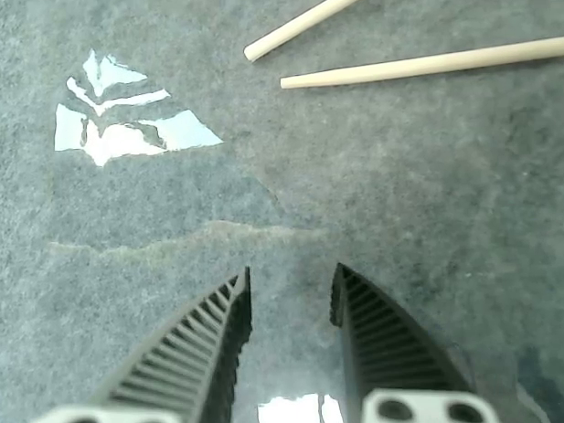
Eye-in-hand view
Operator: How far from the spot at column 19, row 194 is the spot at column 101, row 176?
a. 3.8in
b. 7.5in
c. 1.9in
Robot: c.
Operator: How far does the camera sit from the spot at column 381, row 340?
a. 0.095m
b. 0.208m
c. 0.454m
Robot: a.
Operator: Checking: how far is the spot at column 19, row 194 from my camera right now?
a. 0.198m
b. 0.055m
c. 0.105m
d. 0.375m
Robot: a.
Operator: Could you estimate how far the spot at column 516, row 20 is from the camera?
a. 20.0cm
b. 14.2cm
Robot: b.
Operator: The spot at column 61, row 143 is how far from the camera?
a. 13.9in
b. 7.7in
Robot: b.
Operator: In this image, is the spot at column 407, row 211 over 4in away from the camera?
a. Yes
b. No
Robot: a.
